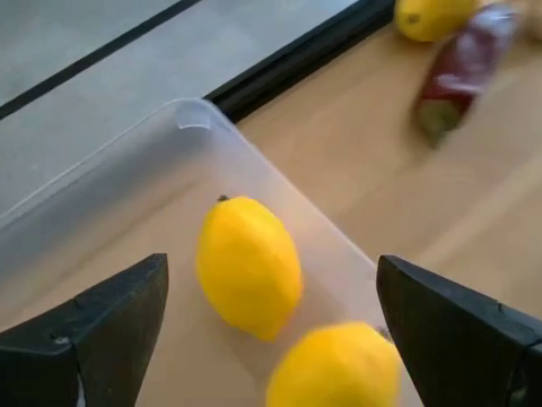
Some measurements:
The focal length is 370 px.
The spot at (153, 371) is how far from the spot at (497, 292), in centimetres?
Around 19.7 centimetres
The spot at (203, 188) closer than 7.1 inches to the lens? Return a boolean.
False
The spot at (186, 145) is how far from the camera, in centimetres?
Around 25.0 centimetres
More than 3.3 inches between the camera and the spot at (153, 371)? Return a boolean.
True
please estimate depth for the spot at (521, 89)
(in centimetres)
Around 27.1 centimetres
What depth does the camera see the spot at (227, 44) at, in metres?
Around 1.472 metres
